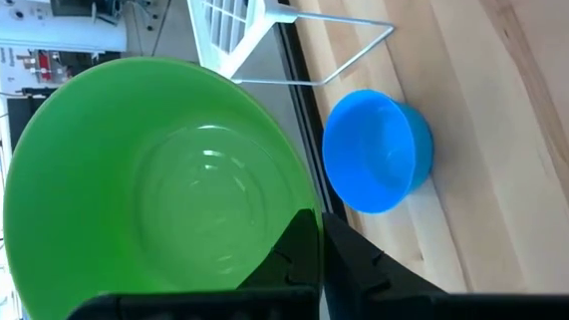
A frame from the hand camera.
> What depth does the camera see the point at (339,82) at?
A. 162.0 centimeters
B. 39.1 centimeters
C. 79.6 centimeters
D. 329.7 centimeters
B
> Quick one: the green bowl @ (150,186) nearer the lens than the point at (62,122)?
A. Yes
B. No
B
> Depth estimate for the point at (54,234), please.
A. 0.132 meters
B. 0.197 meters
A
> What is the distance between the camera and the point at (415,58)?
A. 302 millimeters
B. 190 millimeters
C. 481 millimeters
A
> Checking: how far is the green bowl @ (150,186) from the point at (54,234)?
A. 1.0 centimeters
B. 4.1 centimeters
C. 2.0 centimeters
B
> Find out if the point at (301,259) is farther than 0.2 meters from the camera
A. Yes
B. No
B
